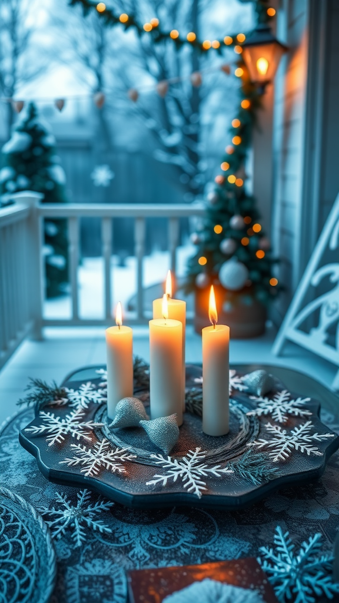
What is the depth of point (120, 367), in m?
1.44
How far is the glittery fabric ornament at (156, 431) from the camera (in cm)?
125.2
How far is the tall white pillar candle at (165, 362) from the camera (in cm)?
133.4
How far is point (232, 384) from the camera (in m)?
1.69
